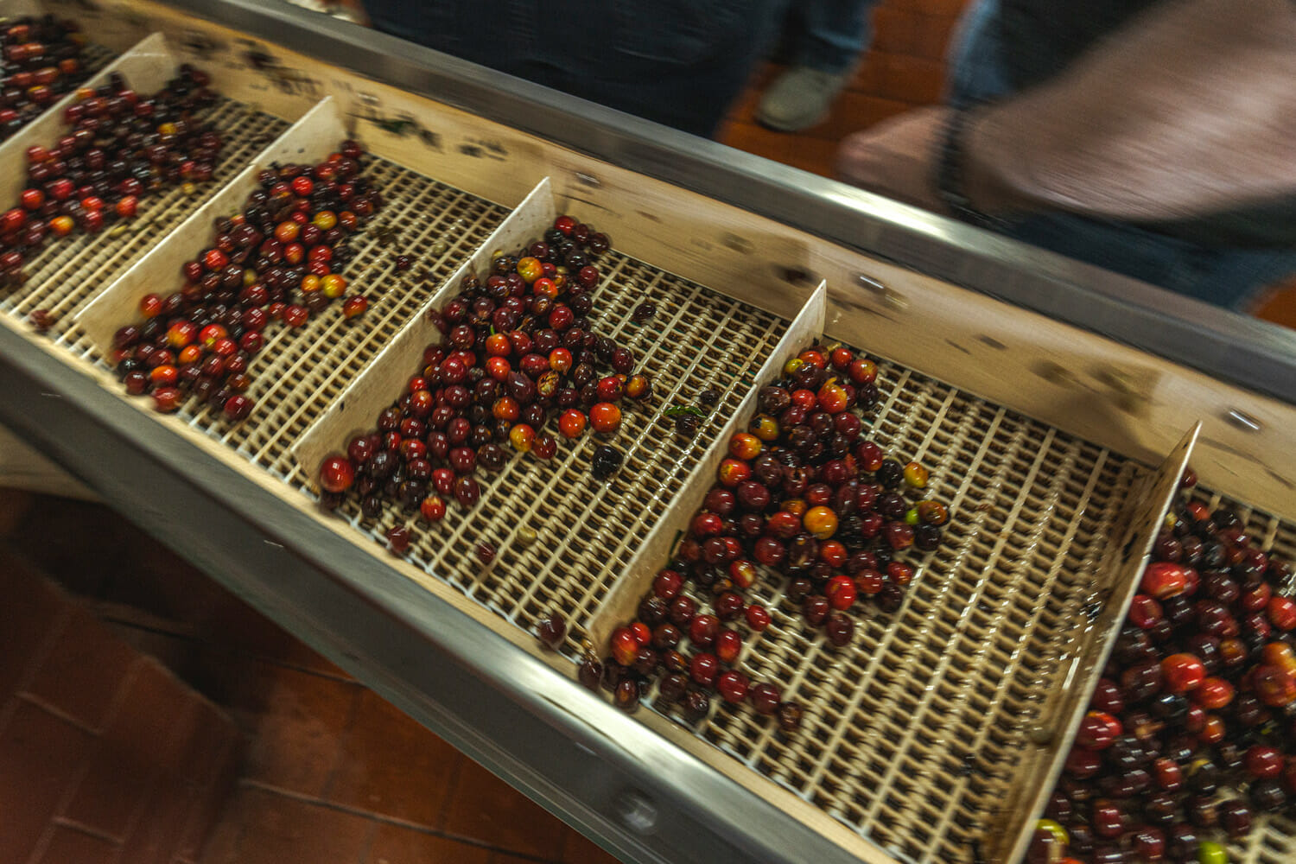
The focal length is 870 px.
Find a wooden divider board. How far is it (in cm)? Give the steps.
Pixel: (700, 479)
Edge pixels: (594, 643), (827, 288)
Size in pixels = √((827 − 594)² + (643 − 288)²) = 425 px
Real size ≈ 24.0 cm
Depth = focal length × real size / size in pixels = 870 × 24.0 / 425 = 49.1 cm
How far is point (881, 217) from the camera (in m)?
0.477
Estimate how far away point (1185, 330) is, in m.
0.431
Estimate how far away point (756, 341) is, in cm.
58.1
